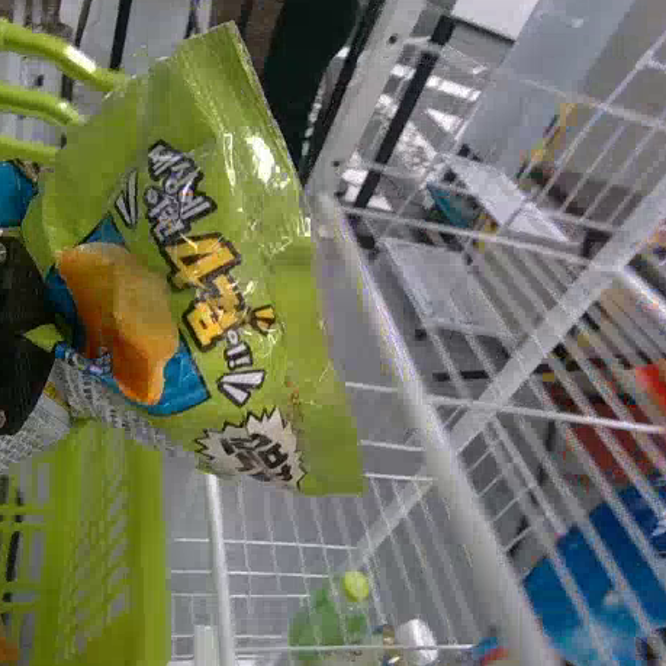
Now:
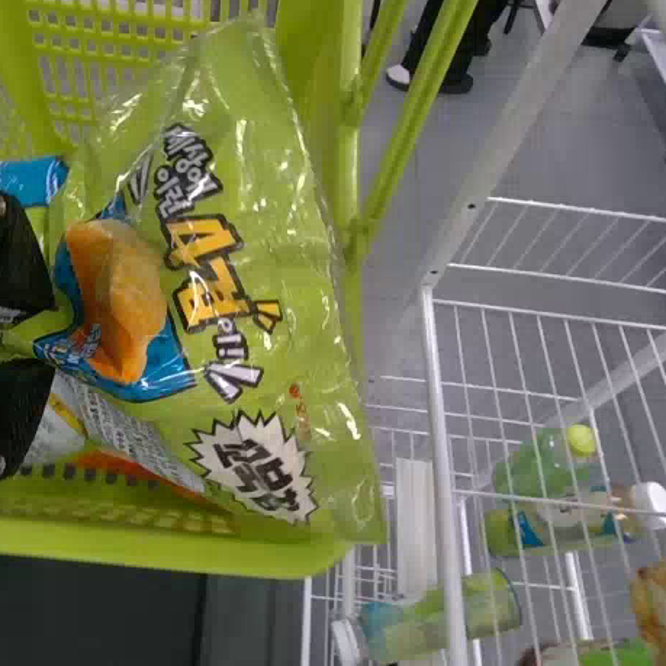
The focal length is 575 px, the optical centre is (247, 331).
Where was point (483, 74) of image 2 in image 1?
hidden
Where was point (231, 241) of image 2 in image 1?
moved
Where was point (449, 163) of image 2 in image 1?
hidden
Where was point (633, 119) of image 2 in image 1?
[387, 303]
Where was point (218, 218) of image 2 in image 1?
moved
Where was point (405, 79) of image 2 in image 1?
hidden
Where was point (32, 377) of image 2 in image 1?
on the gripper
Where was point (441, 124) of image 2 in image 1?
hidden
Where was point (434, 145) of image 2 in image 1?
hidden
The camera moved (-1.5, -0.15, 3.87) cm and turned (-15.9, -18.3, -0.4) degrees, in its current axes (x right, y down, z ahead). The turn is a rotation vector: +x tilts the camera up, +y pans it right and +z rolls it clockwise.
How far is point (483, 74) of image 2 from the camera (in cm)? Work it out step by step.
Same point in image 1: hidden, so can't triangulate
Depth by eye ≈ 180.0 cm
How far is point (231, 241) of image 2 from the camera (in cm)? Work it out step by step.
Same point in image 1: it moved, so can't triangulate
Depth by eye ≈ 14.7 cm
